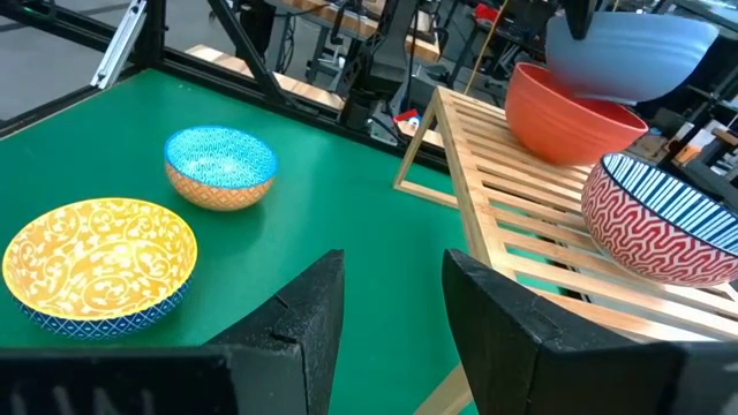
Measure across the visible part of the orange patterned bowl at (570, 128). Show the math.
True span ≈ 12.5 cm
Edges: (507, 96), (619, 150)
Apparent span = sqrt((619 - 507)^2 + (150 - 96)^2) = 124 px
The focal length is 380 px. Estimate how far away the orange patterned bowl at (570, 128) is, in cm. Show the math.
Depth = focal length * true span / apparent span = 380 * 12.5 / 124 = 38.3 cm
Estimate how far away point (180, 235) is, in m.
0.325
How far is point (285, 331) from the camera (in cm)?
6.2
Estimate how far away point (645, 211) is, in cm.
24.0
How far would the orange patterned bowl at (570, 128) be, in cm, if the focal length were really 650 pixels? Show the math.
Depth = focal length * true span / apparent span = 650 * 12.5 / 124 = 65.5 cm
